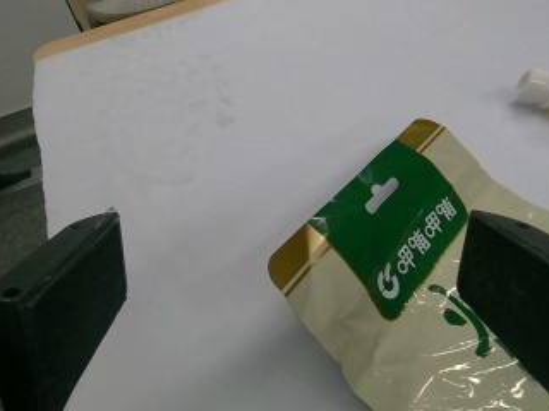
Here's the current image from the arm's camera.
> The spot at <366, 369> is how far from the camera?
approximately 5.5 in
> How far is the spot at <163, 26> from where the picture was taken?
approximately 13.6 in
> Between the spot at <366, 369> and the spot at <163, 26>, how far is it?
approximately 13.4 in
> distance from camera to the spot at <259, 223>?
approximately 7.5 in
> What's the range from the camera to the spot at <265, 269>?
approximately 6.8 in
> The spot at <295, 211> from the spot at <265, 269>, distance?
approximately 1.5 in
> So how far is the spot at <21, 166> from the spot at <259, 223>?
approximately 51.2 in
